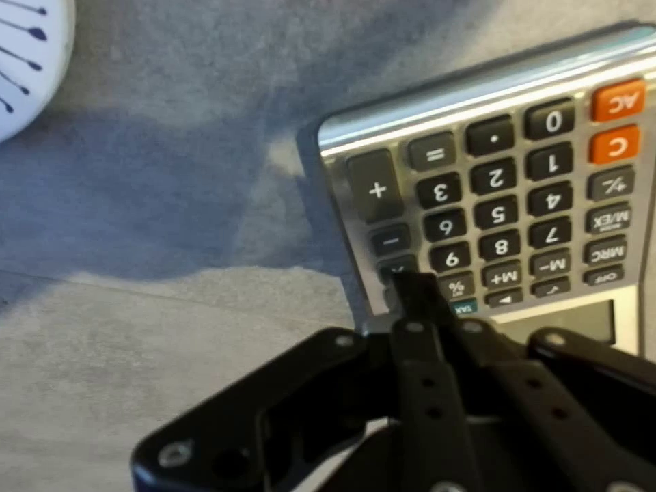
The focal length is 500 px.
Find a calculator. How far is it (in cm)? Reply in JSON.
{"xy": [501, 214], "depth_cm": 16.3}
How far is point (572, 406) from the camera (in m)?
0.09
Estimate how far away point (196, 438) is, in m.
0.09
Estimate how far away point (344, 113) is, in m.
0.15
